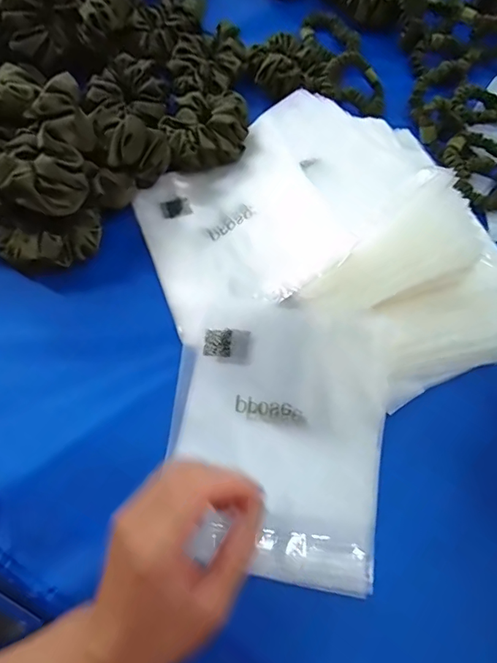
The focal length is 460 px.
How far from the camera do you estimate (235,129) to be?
0.411 m

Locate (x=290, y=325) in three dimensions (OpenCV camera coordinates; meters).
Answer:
(0.031, -0.004, 0.341)

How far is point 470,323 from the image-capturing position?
13.72 inches

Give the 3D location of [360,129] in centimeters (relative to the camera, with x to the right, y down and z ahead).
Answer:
(10.2, -18.2, 42.7)

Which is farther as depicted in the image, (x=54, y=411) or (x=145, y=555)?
(x=54, y=411)

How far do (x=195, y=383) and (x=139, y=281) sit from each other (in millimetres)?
108

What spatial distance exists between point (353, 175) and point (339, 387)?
185mm

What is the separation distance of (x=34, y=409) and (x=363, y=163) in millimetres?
330

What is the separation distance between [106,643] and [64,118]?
0.334 m

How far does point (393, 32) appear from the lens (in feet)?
1.783

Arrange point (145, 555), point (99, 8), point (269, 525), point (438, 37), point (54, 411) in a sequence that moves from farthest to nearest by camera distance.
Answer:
point (438, 37) → point (99, 8) → point (54, 411) → point (269, 525) → point (145, 555)

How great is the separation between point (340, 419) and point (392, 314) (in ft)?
0.280

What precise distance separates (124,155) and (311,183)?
15.6cm

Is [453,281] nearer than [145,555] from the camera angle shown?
No

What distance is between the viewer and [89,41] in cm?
46.5

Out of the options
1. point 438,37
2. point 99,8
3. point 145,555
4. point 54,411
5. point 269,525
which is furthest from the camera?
point 438,37

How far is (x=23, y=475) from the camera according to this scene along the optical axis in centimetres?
31.5

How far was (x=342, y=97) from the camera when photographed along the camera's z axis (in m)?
0.463

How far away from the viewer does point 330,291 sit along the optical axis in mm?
337

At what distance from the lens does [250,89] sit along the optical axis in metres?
0.473

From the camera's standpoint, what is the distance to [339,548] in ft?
0.965

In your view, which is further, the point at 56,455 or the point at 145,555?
the point at 56,455

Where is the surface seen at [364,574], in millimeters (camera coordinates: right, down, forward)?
(73, 153, 286)
